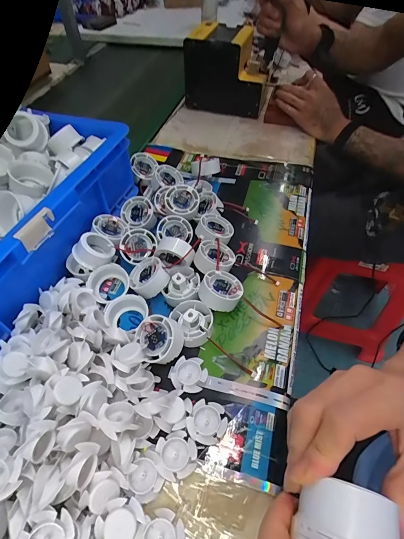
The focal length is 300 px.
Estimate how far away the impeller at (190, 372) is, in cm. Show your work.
Endpoints: (168, 374), (208, 374)
Actual size ≈ 4.5 cm
Size in pixels = 208 - 168 = 40 px
Depth = focal length × actual size / size in pixels = 300 × 4.5 / 40 = 33.8 cm
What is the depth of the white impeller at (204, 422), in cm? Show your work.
Endpoints: (203, 400), (203, 445)
Actual size ≈ 4.7 cm
Size in pixels = 445 - 400 = 45 px
Depth = focal length × actual size / size in pixels = 300 × 4.7 / 45 = 31.3 cm
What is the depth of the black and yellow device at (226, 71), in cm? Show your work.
Endpoints: (225, 24), (225, 115)
Actual size ≈ 22.0 cm
Size in pixels = 115 - 24 = 91 px
Depth = focal length × actual size / size in pixels = 300 × 22.0 / 91 = 72.5 cm
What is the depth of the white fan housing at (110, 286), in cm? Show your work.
Endpoints: (93, 294), (125, 271)
Actual size ≈ 5.3 cm
Size in pixels = √((125 - 93)² + (294 - 271)²) = 39 px
Depth = focal length × actual size / size in pixels = 300 × 5.3 / 39 = 40.8 cm
